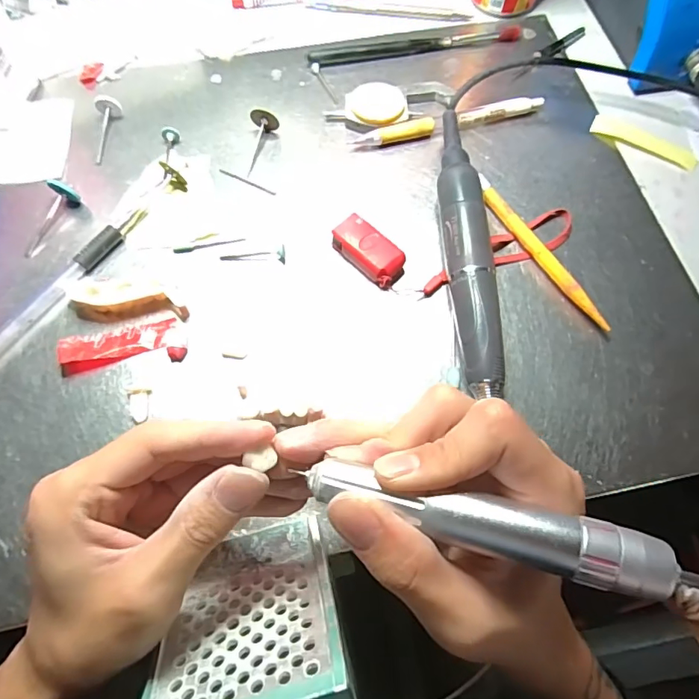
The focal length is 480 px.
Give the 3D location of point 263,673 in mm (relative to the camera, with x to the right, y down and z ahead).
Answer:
(-31, 117, 173)

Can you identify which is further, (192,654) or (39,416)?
(39,416)

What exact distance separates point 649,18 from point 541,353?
0.860ft

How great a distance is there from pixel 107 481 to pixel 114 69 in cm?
33.6

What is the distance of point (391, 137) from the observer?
326mm

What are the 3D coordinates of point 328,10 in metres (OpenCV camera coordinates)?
(-0.018, -0.282, 0.397)

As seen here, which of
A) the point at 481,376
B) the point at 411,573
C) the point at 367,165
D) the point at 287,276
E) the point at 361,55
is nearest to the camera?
the point at 411,573

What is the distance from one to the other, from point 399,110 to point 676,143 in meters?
0.201

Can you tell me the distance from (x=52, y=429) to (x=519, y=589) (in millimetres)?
235

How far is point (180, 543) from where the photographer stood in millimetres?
166

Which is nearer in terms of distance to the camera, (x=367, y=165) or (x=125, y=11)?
(x=367, y=165)

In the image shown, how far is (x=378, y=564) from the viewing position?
0.148m

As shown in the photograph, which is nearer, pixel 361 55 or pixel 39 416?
pixel 39 416

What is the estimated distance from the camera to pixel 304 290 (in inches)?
11.33

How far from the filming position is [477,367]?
25.2cm

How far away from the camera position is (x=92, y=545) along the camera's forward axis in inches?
6.60

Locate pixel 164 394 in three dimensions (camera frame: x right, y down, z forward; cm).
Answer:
(-10.0, 2.4, 25.7)

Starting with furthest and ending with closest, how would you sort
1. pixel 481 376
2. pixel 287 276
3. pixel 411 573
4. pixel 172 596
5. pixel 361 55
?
pixel 361 55
pixel 287 276
pixel 481 376
pixel 172 596
pixel 411 573

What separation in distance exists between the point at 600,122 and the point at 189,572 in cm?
38.8

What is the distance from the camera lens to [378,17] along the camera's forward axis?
1.299ft

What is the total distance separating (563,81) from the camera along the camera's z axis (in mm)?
364

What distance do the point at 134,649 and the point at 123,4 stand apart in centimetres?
43.8

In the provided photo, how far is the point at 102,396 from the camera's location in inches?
10.13
